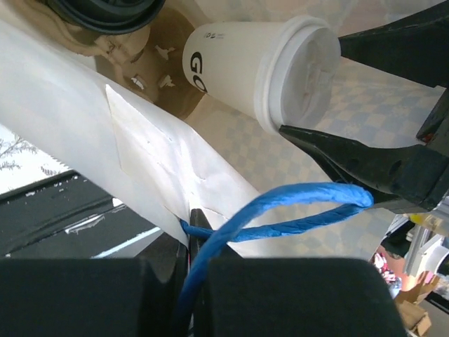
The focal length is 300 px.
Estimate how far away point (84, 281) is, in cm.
3.2
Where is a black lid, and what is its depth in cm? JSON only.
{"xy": [108, 17], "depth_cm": 19.3}
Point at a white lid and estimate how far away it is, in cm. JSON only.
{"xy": [294, 80], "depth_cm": 20.8}
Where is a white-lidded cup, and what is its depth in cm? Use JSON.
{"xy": [261, 64], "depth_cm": 20.1}
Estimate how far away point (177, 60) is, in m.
0.325
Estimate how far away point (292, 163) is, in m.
0.243
